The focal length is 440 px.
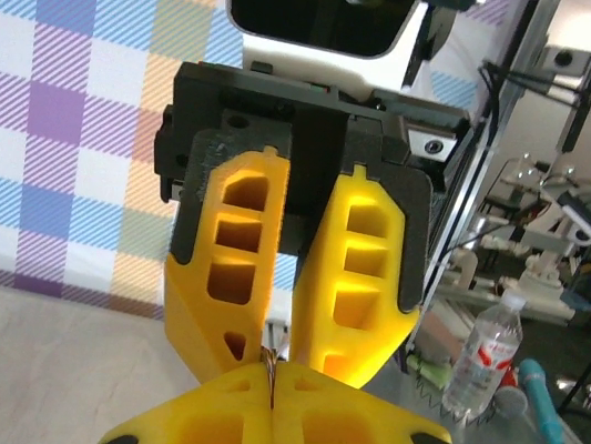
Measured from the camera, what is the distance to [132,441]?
0.061 metres

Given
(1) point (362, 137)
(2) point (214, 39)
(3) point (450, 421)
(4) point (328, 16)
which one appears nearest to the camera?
(4) point (328, 16)

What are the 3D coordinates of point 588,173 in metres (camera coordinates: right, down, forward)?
(2.635, -0.436, 4.071)

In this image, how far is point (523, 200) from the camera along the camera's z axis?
414.9cm

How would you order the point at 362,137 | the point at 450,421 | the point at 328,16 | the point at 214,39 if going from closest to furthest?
the point at 328,16, the point at 362,137, the point at 214,39, the point at 450,421

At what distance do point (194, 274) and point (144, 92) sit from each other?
0.670 metres

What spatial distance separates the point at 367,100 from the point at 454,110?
1.11 inches

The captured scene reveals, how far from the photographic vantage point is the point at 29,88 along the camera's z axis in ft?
2.205

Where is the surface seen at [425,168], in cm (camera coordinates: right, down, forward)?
(4.5, -1.9, 15.4)

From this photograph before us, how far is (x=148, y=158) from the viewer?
725 millimetres

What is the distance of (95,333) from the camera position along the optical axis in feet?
2.182

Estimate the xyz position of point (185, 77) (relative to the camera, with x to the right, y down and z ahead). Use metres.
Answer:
(-0.031, -0.041, 0.121)

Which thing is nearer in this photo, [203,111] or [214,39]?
[203,111]

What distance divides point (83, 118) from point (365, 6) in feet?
2.329

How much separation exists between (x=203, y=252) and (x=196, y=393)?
0.034 metres

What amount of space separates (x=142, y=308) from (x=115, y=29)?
1.606 feet

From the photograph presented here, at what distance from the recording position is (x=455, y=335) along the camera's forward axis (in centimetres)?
101.0

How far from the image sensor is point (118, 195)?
2.436 ft

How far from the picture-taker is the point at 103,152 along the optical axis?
28.20 inches

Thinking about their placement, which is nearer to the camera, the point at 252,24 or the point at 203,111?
the point at 252,24

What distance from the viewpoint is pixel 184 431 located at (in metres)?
0.069

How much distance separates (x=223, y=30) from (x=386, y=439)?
700 millimetres
